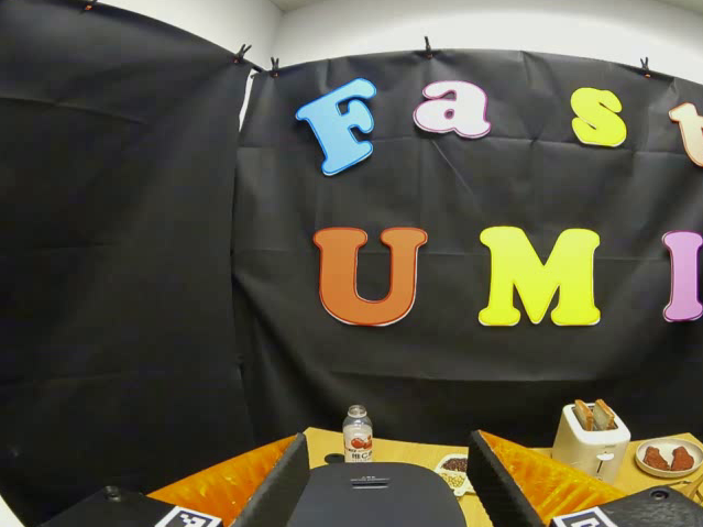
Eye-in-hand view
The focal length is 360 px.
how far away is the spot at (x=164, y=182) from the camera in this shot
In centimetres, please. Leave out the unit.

81.1

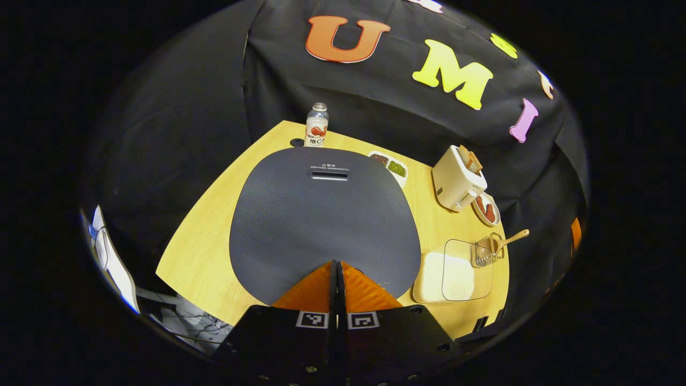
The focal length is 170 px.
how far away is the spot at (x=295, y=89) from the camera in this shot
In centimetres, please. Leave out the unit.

55.6

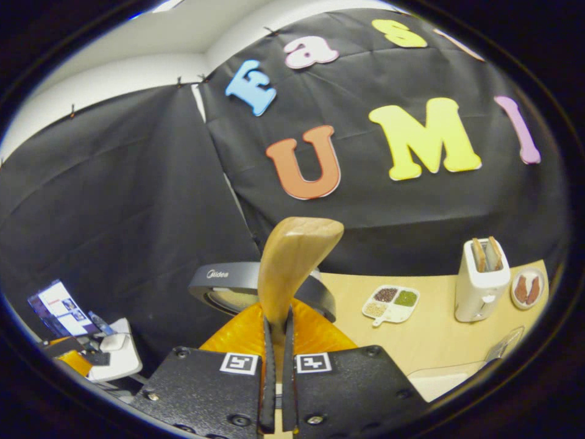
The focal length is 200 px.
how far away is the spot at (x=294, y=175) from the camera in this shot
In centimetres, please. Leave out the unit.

79.4

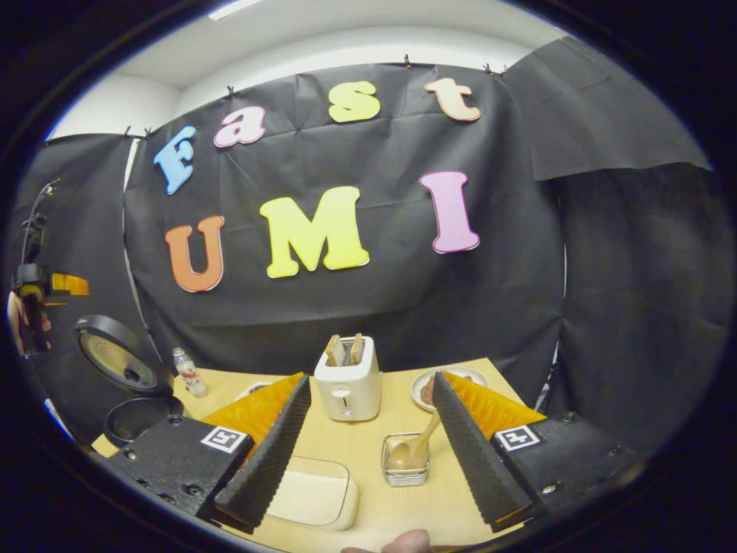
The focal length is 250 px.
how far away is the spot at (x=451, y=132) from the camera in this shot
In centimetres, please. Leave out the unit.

76.4

